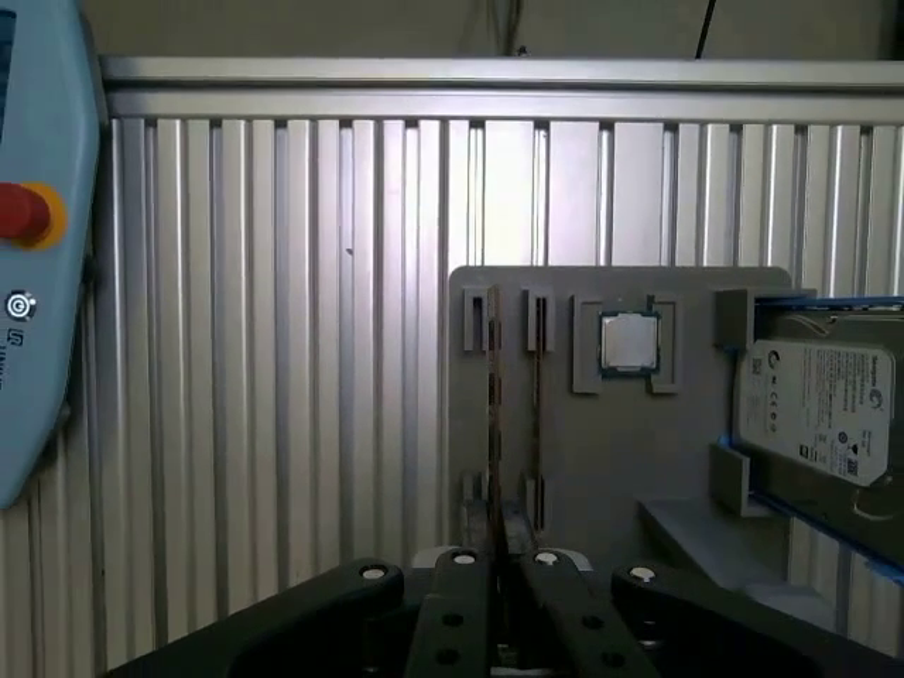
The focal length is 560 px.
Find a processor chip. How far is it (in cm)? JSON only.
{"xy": [629, 343], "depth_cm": 32.2}
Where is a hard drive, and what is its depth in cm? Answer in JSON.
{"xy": [818, 410], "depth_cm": 25.7}
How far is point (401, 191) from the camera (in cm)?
33.7
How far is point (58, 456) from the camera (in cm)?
34.5
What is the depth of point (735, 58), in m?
0.333
